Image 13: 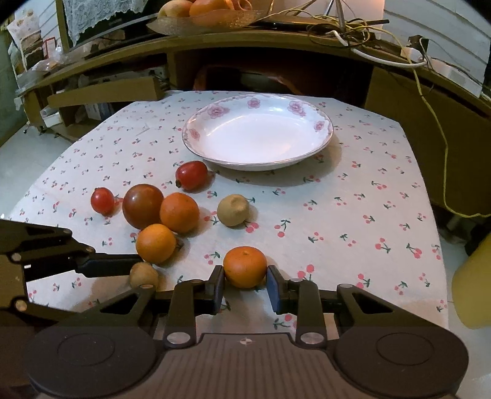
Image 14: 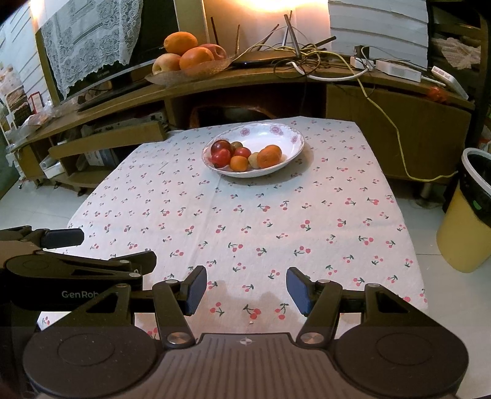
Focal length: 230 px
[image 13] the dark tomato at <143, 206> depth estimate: 183 millimetres
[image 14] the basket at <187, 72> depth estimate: 434 millimetres
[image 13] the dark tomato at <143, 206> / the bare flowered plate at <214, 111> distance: 191 millimetres
